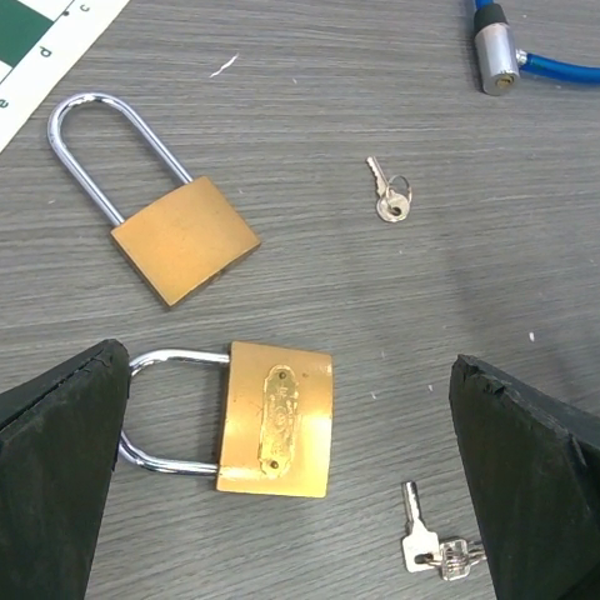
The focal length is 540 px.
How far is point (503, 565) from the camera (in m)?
0.112
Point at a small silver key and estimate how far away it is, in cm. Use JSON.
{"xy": [395, 203], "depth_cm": 31.8}
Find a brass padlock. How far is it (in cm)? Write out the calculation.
Location: (273, 461)
Opposite edges: (221, 490), (234, 341)
Span in pixels = √((234 - 221)² + (490 - 341)²) = 150 px
Real span ≈ 6.5 cm
Distance = focal length · real span / span in pixels = 540 · 6.5 / 150 = 23.4 cm
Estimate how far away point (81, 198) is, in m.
0.259
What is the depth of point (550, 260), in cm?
34.9
